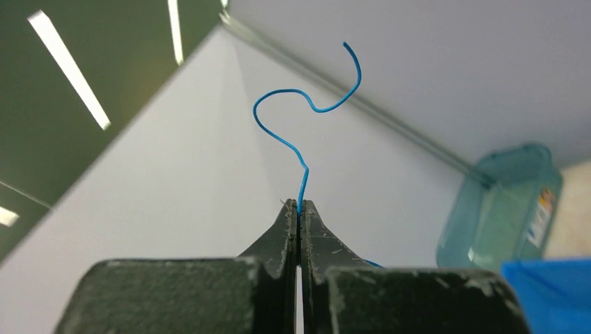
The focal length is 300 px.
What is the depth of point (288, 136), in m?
0.817
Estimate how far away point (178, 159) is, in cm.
71.6
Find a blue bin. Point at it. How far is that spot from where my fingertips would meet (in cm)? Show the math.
Where the fingertips would meet: at (300, 206), depth: about 14.9 cm
Blue bin: at (501, 216), depth: about 79.3 cm
Forward = object depth - fingertip depth = 79.3 - 14.9 = 64.4 cm
Right of the fingertips: about 53.5 cm
Down from the fingertips: about 11.1 cm
Distance = sqrt(forward^2 + right^2 + down^2) = sqrt(64.4^2 + 53.5^2 + 11.1^2) = 84.5 cm
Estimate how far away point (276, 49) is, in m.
0.876
